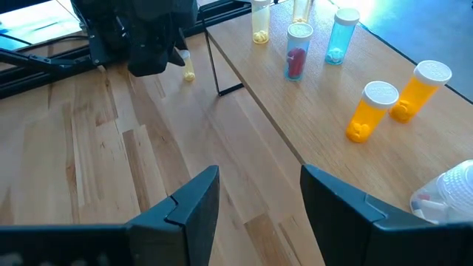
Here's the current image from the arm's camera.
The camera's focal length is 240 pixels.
(1) If a spotlight sweeping sideways lit the light blue bottle @ x=347, y=15 first and then the white cap @ x=432, y=72, which way was it moving, left or right?
Solution: right
(2) If the photo were read like a map with north at the top, which of the white cap @ x=432, y=72 or the light blue bottle @ x=347, y=15 would be further north?
Solution: the light blue bottle
(3) Would pushing the white cap @ x=432, y=72 to the left, as seen from the camera, move it toward the light blue bottle @ x=347, y=15?
Solution: yes
